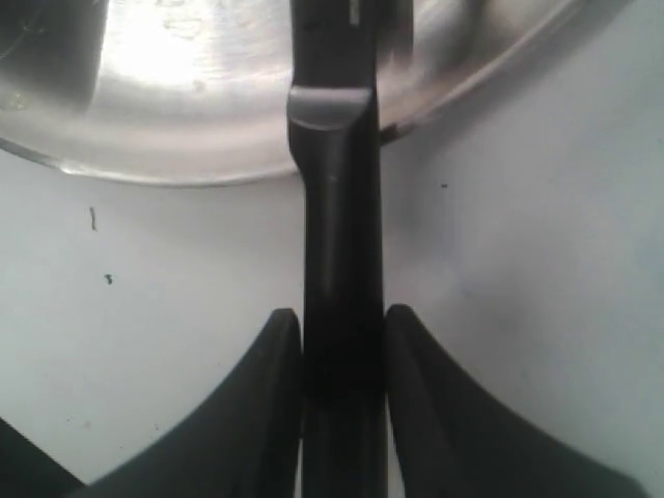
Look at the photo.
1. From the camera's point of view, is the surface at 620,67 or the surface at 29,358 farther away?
the surface at 29,358
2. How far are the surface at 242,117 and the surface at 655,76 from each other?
10.3cm
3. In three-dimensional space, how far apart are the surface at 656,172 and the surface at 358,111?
7.7cm
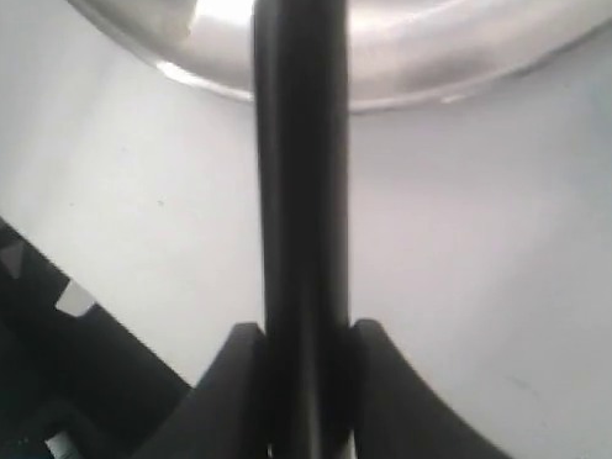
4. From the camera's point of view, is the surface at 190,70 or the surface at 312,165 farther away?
the surface at 190,70
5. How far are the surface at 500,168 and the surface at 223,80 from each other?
9.1cm
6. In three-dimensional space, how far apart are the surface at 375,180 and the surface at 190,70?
7.1cm
